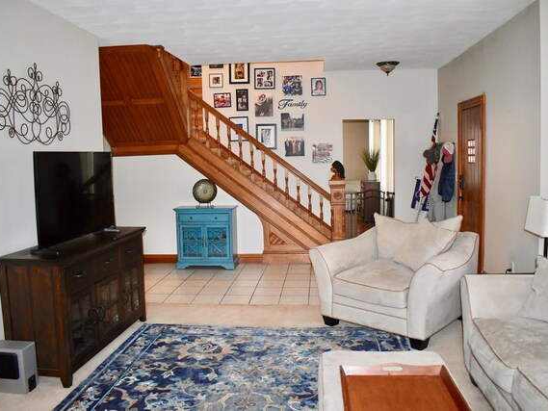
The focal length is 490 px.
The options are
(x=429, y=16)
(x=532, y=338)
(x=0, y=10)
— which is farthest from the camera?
(x=429, y=16)

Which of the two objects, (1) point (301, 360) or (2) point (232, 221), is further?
(2) point (232, 221)

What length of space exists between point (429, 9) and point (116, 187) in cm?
499

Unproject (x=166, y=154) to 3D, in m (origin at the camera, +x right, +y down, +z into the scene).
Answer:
(-1.55, -0.73, 7.12)

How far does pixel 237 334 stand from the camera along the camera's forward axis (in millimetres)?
4340

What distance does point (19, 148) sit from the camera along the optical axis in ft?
12.3

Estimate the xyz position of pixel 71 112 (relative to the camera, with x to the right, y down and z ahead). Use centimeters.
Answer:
(-182, -84, 447)

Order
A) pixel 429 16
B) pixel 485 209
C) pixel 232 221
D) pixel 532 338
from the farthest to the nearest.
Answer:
pixel 232 221, pixel 485 209, pixel 429 16, pixel 532 338

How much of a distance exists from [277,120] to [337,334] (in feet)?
14.9

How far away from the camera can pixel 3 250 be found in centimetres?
358

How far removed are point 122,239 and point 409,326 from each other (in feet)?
8.22

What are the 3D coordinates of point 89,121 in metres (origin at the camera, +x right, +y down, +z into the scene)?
(-1.78, -0.81, 4.77)

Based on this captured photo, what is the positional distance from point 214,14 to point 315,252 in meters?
2.32

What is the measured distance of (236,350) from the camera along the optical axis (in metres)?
3.99

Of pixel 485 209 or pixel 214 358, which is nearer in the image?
pixel 214 358

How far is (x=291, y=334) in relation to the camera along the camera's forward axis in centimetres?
432

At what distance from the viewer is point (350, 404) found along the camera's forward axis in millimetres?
2328

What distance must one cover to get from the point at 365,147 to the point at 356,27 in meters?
8.88

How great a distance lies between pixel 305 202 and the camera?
8.13 metres

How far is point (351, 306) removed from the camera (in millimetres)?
4282

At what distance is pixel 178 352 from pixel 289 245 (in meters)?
3.38

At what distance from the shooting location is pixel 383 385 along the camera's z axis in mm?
2523

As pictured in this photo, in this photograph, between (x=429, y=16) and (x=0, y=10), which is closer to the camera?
(x=0, y=10)
